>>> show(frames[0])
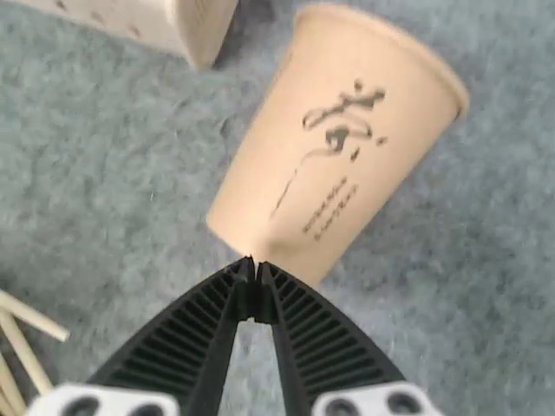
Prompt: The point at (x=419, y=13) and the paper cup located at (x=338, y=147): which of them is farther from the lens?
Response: point at (x=419, y=13)

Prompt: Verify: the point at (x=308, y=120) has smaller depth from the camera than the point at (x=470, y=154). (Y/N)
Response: Y

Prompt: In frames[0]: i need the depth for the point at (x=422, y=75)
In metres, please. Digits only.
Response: 0.122

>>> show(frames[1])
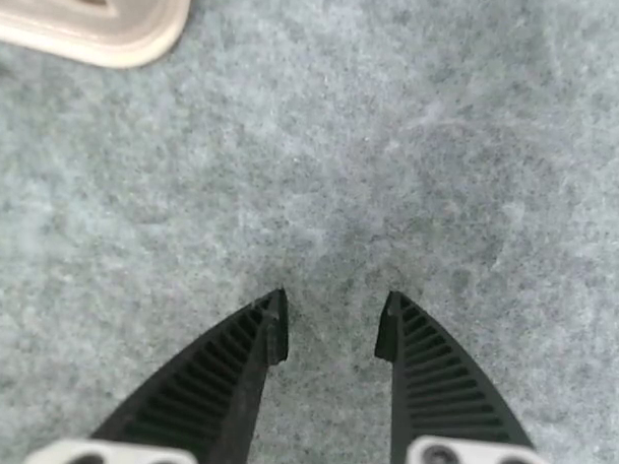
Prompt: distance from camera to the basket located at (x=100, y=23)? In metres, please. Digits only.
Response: 0.117

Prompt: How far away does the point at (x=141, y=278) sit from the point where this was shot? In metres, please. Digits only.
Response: 0.123

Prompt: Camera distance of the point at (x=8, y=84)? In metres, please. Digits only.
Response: 0.114

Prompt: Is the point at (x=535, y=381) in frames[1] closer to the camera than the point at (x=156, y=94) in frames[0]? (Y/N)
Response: Y

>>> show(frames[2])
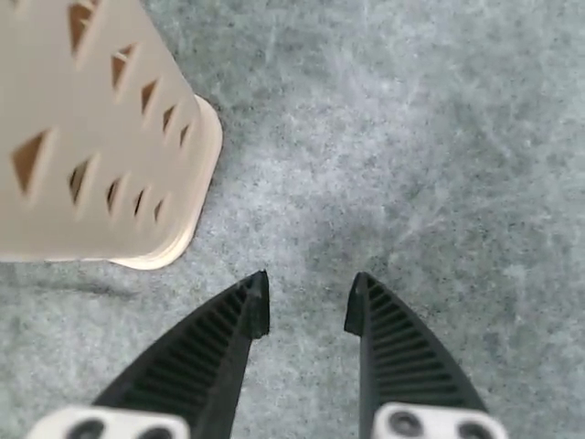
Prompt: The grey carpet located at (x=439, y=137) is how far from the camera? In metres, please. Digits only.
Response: 0.159

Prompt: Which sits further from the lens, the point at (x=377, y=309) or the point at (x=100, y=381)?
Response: point at (x=100, y=381)

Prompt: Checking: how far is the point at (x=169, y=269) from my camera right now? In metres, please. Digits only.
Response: 0.161

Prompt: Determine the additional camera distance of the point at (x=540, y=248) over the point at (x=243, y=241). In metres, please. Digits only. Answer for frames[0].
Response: 0.034

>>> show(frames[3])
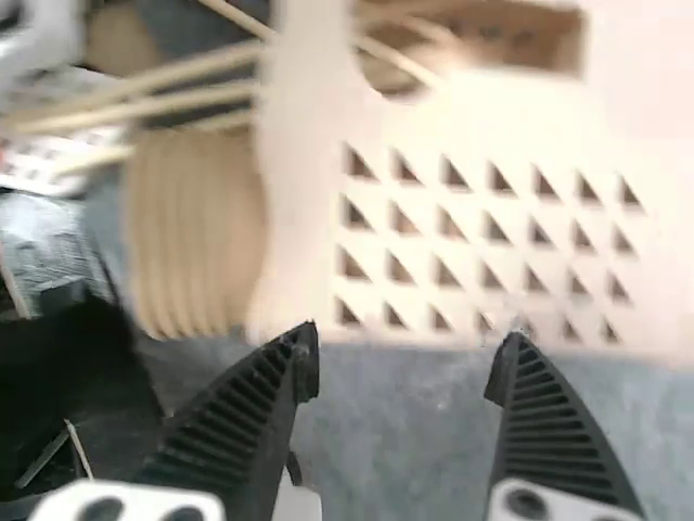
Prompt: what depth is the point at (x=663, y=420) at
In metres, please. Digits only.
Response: 0.257

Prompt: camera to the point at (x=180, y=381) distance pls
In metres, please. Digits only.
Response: 0.226

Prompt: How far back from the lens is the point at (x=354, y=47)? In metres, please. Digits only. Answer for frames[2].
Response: 0.165

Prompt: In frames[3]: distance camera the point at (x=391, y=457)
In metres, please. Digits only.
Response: 0.238

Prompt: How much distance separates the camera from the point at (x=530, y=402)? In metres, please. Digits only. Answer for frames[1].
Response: 0.146

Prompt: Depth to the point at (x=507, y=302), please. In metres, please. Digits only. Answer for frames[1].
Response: 0.142

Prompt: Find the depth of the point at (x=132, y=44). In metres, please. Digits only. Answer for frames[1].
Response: 0.119

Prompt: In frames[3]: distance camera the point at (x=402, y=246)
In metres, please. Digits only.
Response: 0.176

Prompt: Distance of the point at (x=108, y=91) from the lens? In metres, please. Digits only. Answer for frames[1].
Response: 0.119

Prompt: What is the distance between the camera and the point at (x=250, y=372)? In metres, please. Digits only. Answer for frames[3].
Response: 0.105

